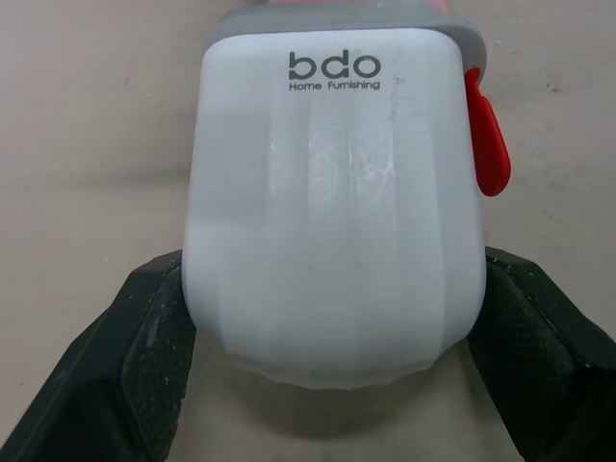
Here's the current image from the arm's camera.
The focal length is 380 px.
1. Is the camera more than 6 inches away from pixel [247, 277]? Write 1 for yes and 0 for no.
0
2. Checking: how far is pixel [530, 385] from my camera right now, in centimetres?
6.6 centimetres
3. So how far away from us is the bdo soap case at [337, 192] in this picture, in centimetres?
7.1 centimetres
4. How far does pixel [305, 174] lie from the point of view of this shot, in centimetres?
7.2 centimetres
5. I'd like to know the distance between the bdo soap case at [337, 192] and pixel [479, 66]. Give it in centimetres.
5.1 centimetres
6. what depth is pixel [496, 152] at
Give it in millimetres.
83 millimetres
